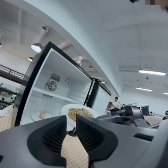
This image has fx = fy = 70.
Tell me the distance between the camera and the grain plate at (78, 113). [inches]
The depth is 9.3 in.
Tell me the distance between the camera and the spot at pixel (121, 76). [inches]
The depth is 190.4 in.
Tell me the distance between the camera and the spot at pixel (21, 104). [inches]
The depth is 7.2 in.
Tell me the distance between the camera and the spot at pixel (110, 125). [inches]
The depth is 2.9 in.
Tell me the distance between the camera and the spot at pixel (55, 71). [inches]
The depth is 19.4 in.
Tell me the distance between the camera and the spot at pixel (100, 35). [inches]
The depth is 84.7 in.
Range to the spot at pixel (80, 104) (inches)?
Around 19.9 in.
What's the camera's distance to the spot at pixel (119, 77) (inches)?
Somewhere near 183.3 in.
